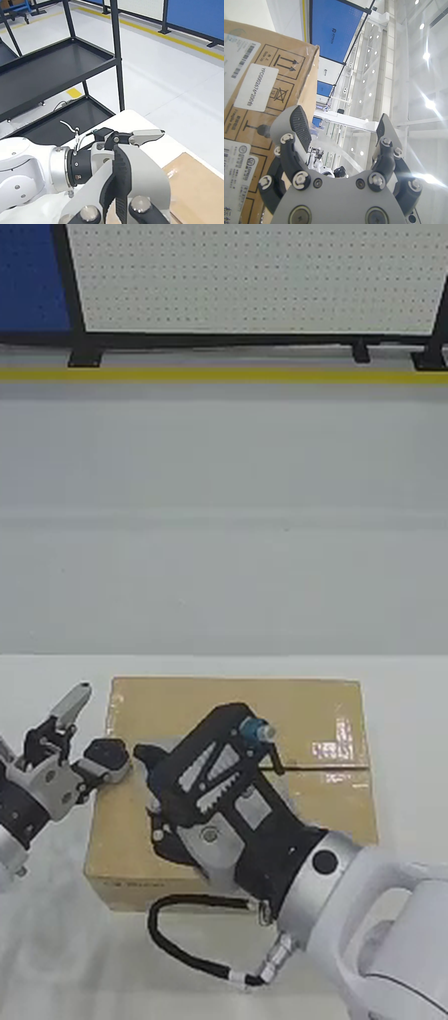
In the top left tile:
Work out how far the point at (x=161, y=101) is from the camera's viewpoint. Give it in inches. 71.4
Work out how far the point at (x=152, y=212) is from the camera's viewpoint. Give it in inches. 3.0
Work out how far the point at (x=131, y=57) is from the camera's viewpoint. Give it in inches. 97.7
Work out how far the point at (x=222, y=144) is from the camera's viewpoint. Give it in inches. 54.0
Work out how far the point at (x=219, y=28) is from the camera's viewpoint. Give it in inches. 92.3
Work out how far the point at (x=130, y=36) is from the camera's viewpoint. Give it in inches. 116.2
